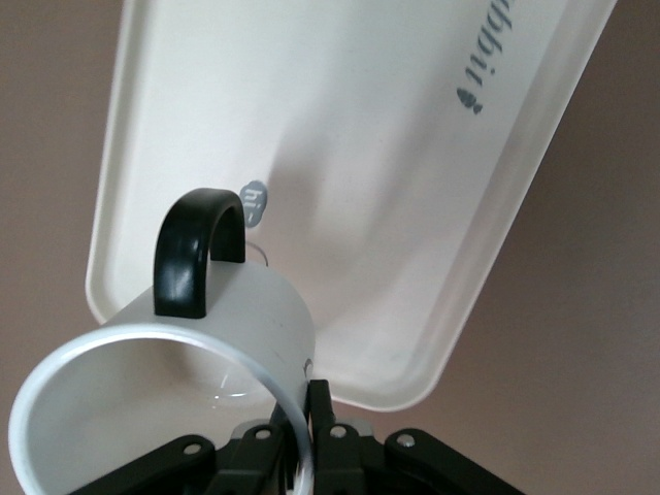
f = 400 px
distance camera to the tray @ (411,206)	233 millimetres
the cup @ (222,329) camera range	118 millimetres
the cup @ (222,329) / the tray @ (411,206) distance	148 millimetres
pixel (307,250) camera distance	241 millimetres
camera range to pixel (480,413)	274 millimetres
